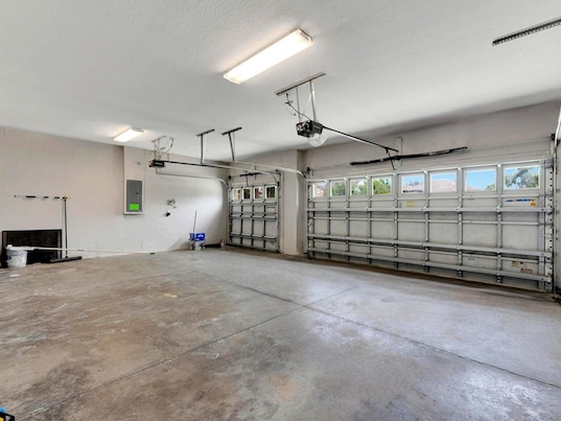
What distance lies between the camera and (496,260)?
4.51 metres

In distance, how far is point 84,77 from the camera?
141 inches

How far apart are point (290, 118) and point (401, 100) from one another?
1.88 m

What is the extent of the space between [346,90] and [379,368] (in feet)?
10.6

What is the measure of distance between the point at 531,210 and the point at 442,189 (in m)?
1.40

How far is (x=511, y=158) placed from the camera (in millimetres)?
4336

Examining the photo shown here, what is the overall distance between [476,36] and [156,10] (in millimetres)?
2828

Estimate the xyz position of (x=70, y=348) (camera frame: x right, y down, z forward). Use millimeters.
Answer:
(-1839, 1216, 2586)

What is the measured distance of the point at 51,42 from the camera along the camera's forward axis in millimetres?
2830

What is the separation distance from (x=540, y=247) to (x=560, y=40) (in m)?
3.11

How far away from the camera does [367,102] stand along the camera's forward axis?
4.07m

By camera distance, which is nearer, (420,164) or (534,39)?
(534,39)

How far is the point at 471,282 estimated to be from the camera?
15.3 feet

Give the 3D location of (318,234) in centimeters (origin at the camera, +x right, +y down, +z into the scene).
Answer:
(103, 64, 736)

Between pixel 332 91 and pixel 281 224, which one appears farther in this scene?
pixel 281 224

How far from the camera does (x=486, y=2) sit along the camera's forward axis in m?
2.03

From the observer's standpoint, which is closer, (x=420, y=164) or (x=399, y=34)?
(x=399, y=34)

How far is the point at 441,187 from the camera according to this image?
205 inches

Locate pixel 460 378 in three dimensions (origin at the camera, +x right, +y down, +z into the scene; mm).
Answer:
(1329, 1239, 1961)

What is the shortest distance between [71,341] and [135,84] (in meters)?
3.04

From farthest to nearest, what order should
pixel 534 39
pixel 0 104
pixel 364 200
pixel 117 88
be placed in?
pixel 364 200 → pixel 0 104 → pixel 117 88 → pixel 534 39

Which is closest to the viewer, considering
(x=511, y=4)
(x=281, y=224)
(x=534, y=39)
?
(x=511, y=4)

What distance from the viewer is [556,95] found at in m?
3.60
